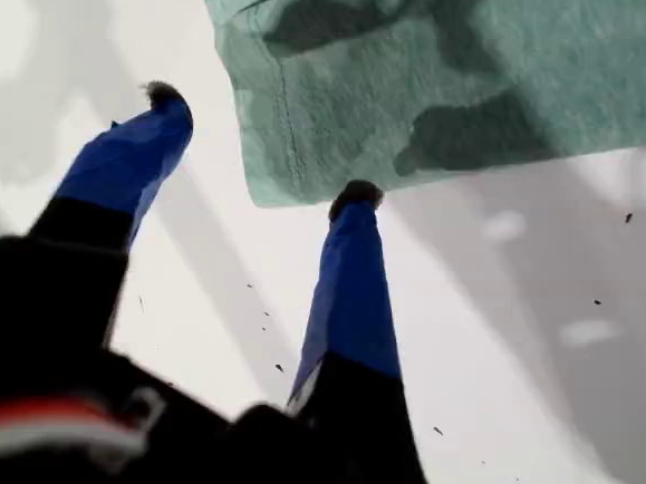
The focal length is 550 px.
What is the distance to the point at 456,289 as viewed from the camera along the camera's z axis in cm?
17.7

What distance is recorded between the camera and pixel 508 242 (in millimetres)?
158

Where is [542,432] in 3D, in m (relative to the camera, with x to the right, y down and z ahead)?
(0.075, 0.065, 0.189)

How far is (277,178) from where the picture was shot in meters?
0.192

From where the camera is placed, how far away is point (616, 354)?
15.8 centimetres

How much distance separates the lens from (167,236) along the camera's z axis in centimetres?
24.3

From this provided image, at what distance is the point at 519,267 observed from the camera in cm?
16.0

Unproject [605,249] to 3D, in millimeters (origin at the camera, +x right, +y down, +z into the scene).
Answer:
(74, 2, 144)

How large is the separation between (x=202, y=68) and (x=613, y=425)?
17.4 cm

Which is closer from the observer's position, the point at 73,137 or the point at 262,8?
the point at 262,8

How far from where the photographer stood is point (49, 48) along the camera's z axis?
21.6cm

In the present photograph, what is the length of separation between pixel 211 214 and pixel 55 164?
3.61 inches

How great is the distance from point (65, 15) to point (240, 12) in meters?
0.080

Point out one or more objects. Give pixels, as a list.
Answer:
- tshirt (479, 68)

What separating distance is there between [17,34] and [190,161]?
0.089 meters

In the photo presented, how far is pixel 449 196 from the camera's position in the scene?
162 millimetres

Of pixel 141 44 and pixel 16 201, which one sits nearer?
pixel 141 44
